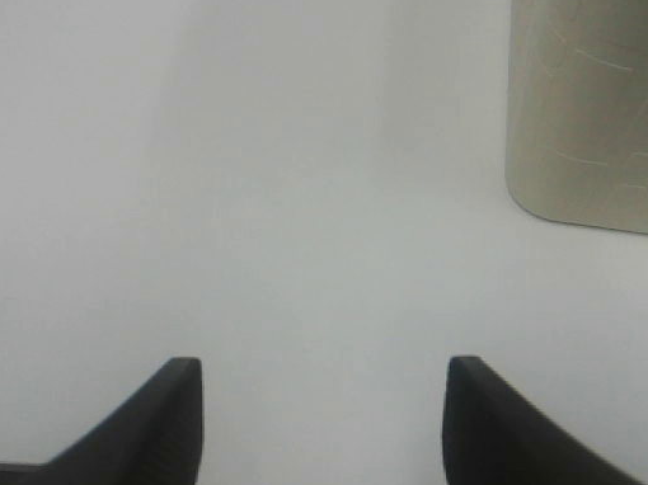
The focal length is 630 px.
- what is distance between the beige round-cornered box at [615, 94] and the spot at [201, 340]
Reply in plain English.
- It comes to 22.9 cm.
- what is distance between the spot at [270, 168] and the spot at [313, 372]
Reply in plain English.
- It comes to 13.1 cm.
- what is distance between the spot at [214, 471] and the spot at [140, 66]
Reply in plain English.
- It comes to 26.8 cm.
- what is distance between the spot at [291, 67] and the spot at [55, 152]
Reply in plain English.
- It comes to 16.0 cm.
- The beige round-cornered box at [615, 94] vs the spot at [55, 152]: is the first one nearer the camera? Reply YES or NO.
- YES
